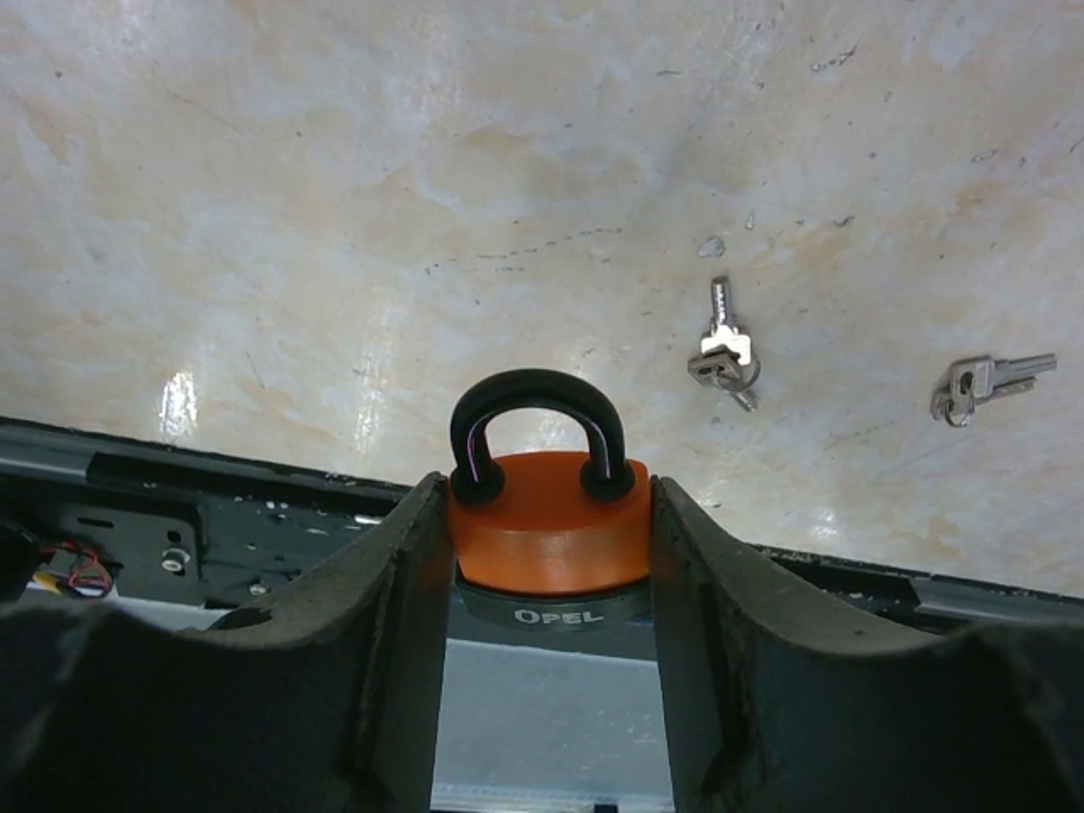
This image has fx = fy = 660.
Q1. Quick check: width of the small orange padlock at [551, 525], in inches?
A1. 1.6 inches

